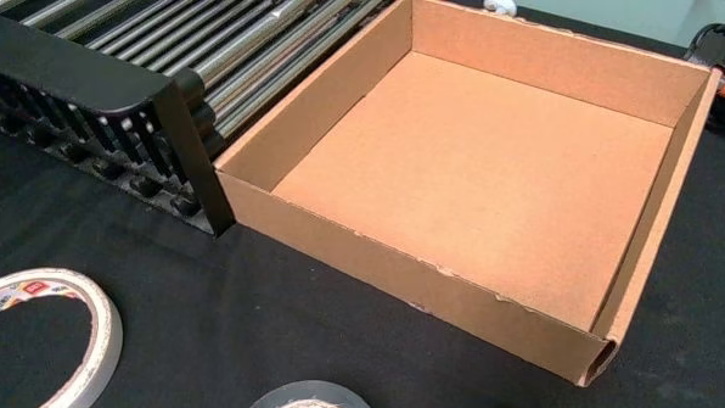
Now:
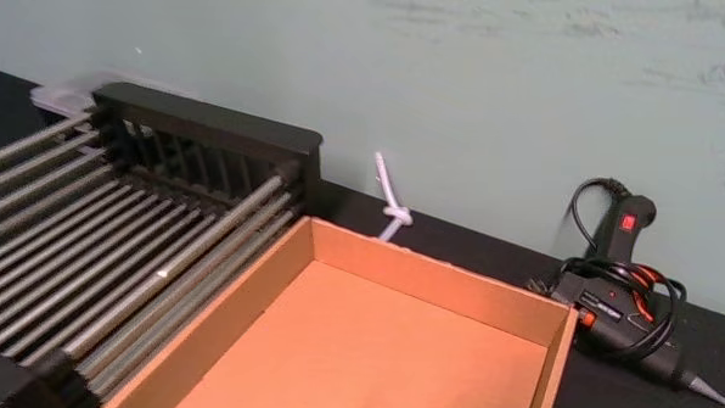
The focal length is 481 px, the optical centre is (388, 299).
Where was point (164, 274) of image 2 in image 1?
[278, 15]
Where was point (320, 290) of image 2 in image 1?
[421, 78]
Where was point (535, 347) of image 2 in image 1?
[659, 130]
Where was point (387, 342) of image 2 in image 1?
[496, 122]
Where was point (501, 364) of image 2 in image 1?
[622, 142]
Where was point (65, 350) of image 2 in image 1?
[194, 71]
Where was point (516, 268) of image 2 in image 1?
hidden
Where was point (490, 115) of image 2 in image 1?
out of view
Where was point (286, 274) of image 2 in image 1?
[386, 59]
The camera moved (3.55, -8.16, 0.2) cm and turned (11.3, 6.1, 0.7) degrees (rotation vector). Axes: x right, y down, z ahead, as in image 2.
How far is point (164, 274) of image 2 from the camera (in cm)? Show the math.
Match in image 1: (278, 15)
Lens distortion: small
Without the rotation = (278, 15) rotated by (-11.3, -6.1, -0.7) degrees = (232, 126)
Shift in y = 126 - 274 = -148 px
Pixels from centre = 126 - 299 = -173 px
Depth = (focal length * move down - pixels from centre * move ahead) / shift = (481 * (-8.16) - (-173) * 0.2) / (-148) = (-3924.96 - (-34.6)) / (-148) = -3890.36 / (-148) = 26.3 cm
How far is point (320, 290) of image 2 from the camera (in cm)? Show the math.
Match in image 1: (421, 78)
Lens distortion: small
Without the rotation = (421, 78) rotated by (-11.3, -6.1, -0.7) degrees = (367, 185)
Shift in y = 185 - 290 = -105 px
Pixels from centre = 185 - 299 = -114 px
Depth = (focal length * move down - pixels from centre * move ahead) / shift = (481 * (-8.16) - (-114) * 0.2) / (-105) = (-3924.96 - (-22.8)) / (-105) = -3902.16 / (-105) = 37.2 cm
